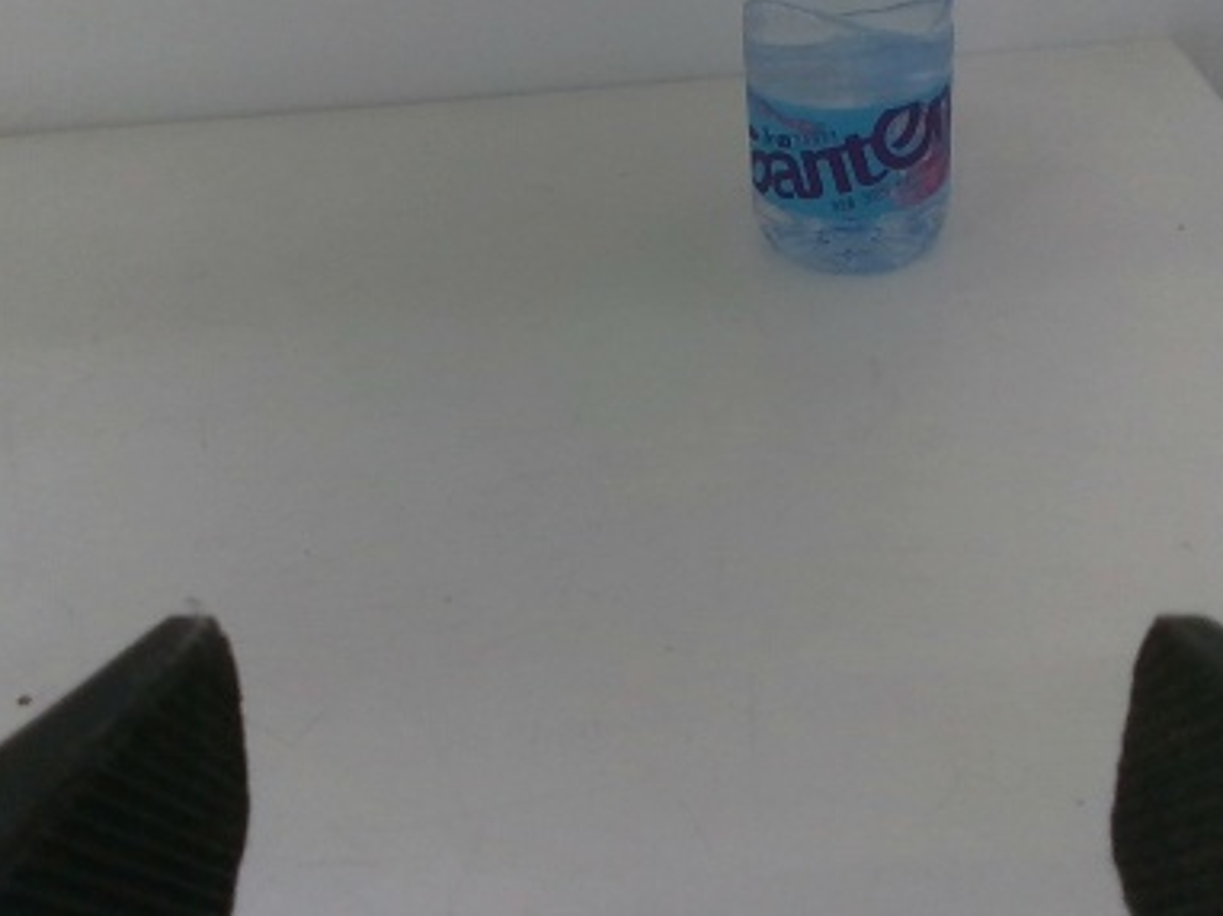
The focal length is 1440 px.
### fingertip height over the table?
The drop is 14.8 centimetres.

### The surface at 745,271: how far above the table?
Its height is 0.0 centimetres.

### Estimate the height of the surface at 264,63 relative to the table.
It's 2.3 centimetres up.

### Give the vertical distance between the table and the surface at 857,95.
Its height is 6.4 centimetres.

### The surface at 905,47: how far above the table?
It's 7.6 centimetres up.

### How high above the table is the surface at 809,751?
It's 0.0 centimetres up.

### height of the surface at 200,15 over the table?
Its height is 4.6 centimetres.

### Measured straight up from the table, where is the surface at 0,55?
Its height is 3.5 centimetres.

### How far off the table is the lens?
It's 23.9 centimetres up.

